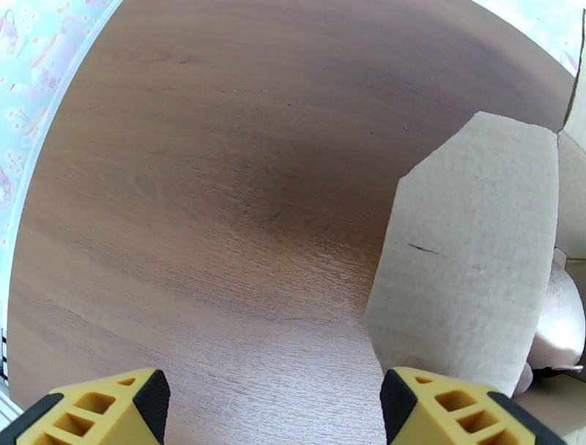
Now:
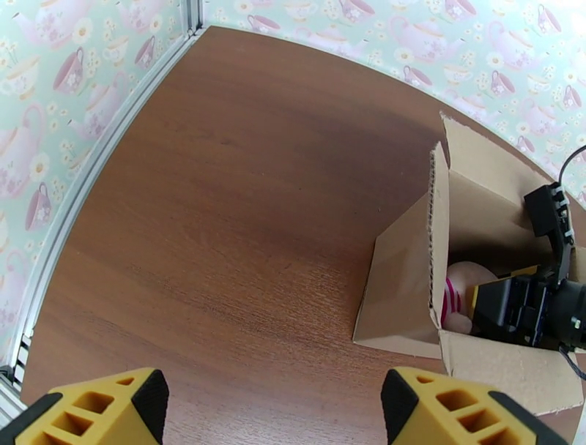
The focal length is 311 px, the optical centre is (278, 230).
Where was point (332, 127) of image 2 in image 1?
[330, 24]
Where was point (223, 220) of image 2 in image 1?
[184, 161]
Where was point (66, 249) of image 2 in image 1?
[20, 230]
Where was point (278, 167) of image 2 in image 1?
[257, 80]
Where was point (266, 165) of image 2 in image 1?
[240, 79]
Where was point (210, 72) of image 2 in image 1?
out of view
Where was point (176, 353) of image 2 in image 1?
[140, 344]
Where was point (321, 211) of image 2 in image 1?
[322, 133]
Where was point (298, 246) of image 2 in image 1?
[289, 186]
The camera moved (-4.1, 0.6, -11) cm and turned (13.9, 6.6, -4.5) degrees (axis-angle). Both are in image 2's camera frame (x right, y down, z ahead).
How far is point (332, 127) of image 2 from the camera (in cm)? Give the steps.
Same point in image 1: (330, 24)
Lens distortion: too large to triangulate
Depth ≈ 42.0 cm
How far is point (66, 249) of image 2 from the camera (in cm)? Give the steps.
Same point in image 1: (20, 230)
Lens distortion: too large to triangulate
Depth ≈ 31.0 cm
